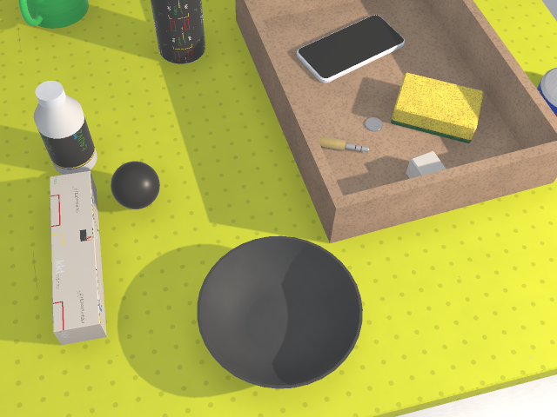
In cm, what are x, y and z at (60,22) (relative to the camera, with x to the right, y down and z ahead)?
(-31.4, -26.9, 95.4)

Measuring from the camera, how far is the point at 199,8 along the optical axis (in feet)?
2.85

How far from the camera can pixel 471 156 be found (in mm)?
848

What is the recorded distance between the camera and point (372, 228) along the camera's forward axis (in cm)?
78.0

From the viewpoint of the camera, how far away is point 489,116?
0.89m

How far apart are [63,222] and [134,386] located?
20.0 centimetres

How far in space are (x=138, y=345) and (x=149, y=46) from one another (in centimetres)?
45.1

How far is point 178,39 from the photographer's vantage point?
0.89 m

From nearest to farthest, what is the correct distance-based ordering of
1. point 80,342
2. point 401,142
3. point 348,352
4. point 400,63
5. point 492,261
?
1. point 348,352
2. point 80,342
3. point 492,261
4. point 401,142
5. point 400,63

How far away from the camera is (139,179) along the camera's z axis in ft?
2.47

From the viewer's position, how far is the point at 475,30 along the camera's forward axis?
89.3 centimetres

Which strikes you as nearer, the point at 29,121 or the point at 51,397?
the point at 51,397

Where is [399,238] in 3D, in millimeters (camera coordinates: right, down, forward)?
(142, 35, 782)

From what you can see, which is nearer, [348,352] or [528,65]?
[348,352]

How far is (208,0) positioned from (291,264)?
47.8 cm

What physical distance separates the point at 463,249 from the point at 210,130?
352 millimetres

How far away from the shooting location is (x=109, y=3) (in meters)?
0.99
